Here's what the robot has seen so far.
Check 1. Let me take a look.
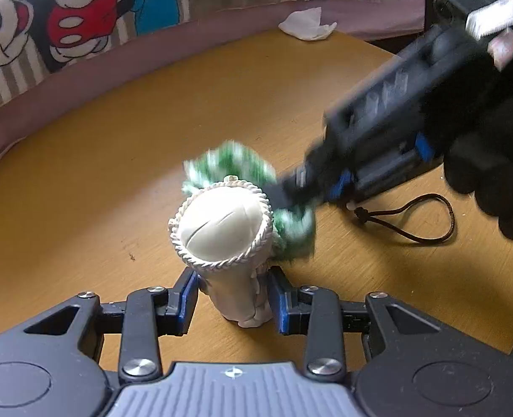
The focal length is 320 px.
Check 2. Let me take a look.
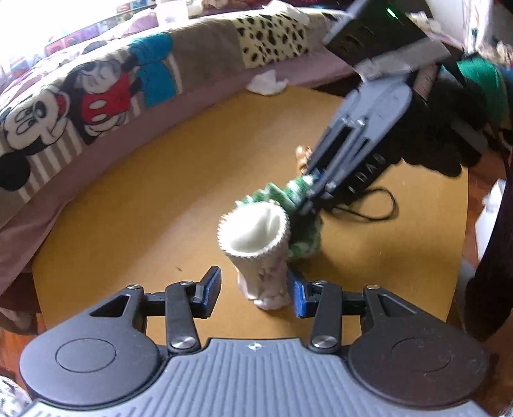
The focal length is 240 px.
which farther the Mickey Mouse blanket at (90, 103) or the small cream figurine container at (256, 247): the Mickey Mouse blanket
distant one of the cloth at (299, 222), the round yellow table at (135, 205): the round yellow table
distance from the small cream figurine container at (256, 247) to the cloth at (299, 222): 0.064 metres
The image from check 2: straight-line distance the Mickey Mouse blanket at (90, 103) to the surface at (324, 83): 0.702 metres
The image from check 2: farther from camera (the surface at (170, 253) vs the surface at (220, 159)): the surface at (220, 159)
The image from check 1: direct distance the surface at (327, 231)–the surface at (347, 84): 0.221 metres
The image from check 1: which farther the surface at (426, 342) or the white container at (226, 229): the white container at (226, 229)
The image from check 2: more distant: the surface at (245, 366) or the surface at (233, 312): the surface at (233, 312)
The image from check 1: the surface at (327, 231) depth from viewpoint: 0.222 metres
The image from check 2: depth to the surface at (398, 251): 0.205 metres
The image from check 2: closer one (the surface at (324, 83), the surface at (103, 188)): the surface at (103, 188)
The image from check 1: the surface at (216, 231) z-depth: 0.116 metres
